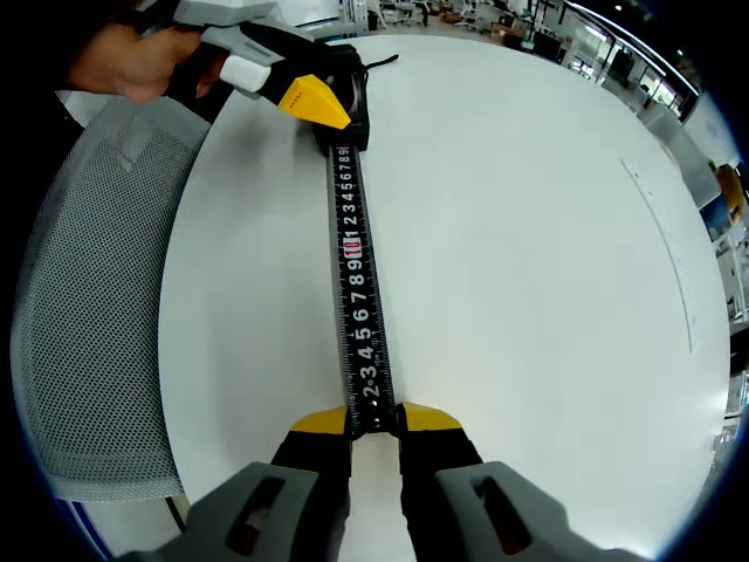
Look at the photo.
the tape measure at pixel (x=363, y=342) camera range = 5 inches.
